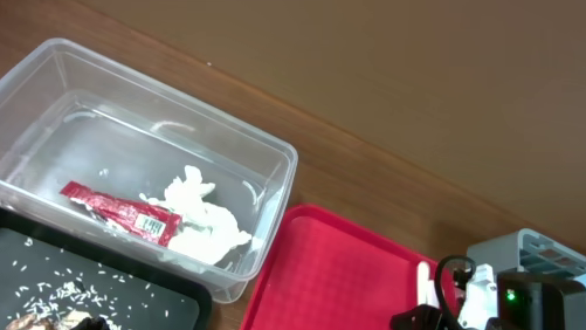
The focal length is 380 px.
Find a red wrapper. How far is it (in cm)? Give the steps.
Position in the image: (144, 219)
Edges: (63, 187), (174, 231)
Size in pixels = sqrt((174 - 63)^2 + (231 - 187)^2) = 119 px
Physical size: about 13.7 cm
Distance from the camera = focal length * physical size / size in pixels = 380 * 13.7 / 119 = 43.7 cm
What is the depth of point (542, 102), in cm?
52.3
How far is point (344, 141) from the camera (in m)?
0.648
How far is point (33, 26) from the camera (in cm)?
53.4
